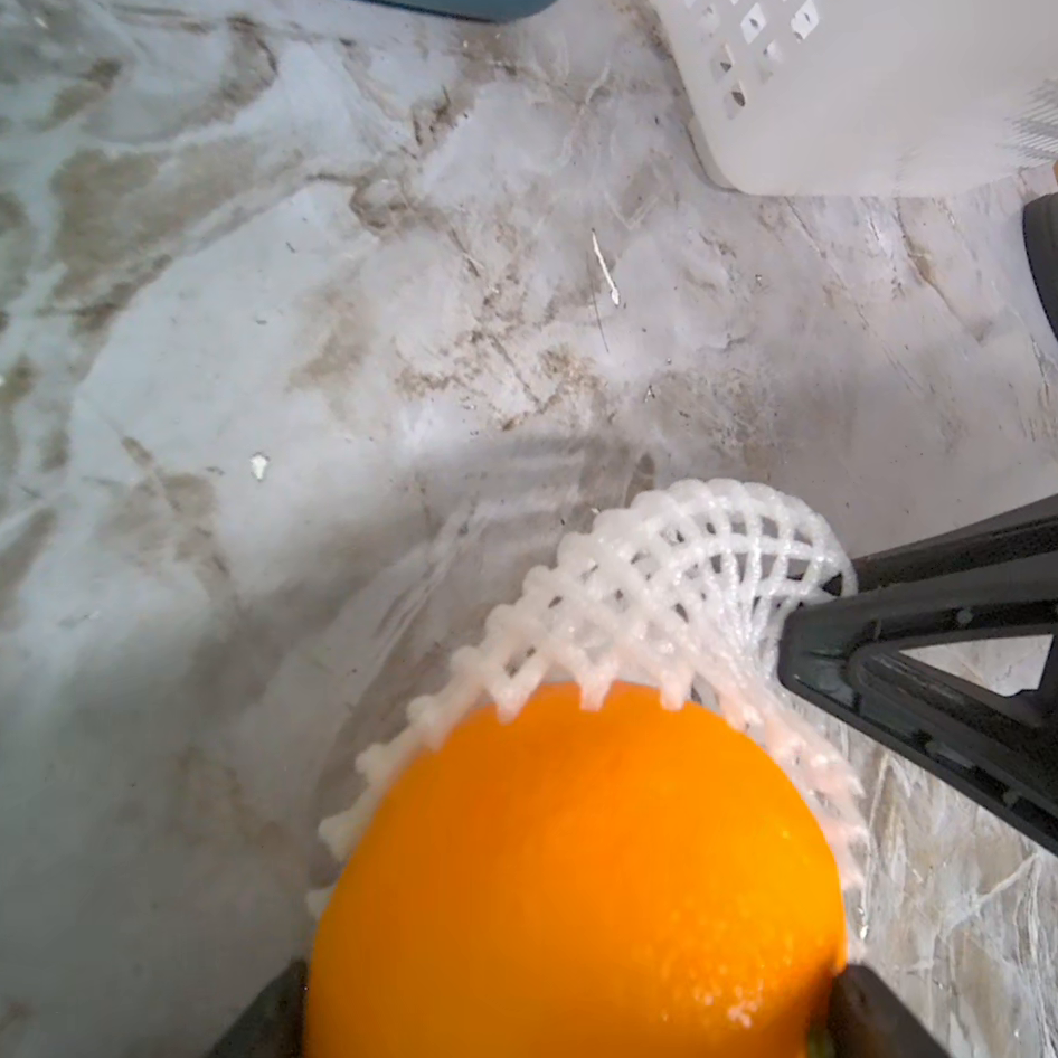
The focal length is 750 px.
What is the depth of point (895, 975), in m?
0.206
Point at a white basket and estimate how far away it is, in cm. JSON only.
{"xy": [916, 38], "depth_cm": 17.0}
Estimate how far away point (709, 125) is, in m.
0.220
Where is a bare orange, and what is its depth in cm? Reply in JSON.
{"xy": [581, 952], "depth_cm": 7.6}
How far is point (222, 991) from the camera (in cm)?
10.5
